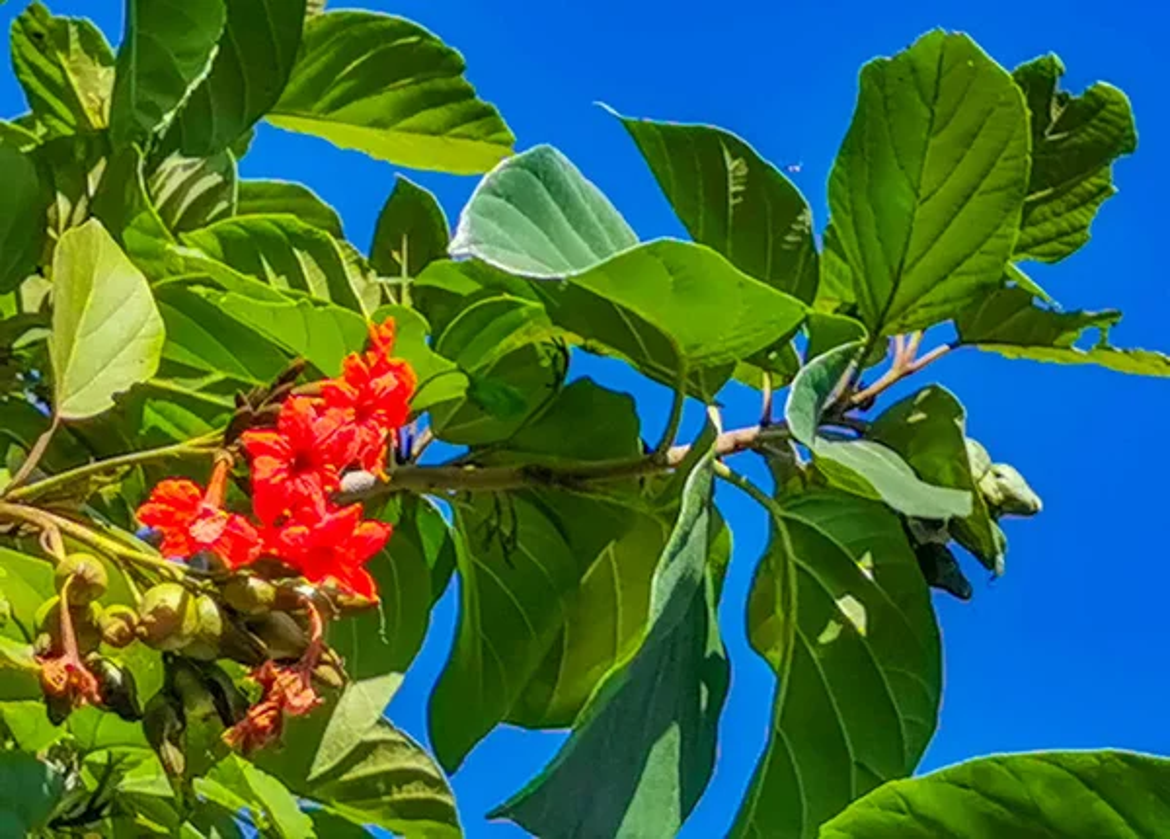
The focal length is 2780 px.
Prompt: Could you tell me the width of the green leaf at pixel column 837, row 662?
Response: Something like 3.0 inches.

Prompt: To grasp the red flower at pixel column 295, row 461, what opening width is needed?
Response: Close to 1.6 inches.

Prompt: Confirm or deny: the large green leaf at pixel column 931, row 184 is wider than 5.6 inches.
Response: Nope.

Prompt: How long do you think the large green leaf at pixel column 931, row 184 is?
Response: Roughly 4.6 inches.

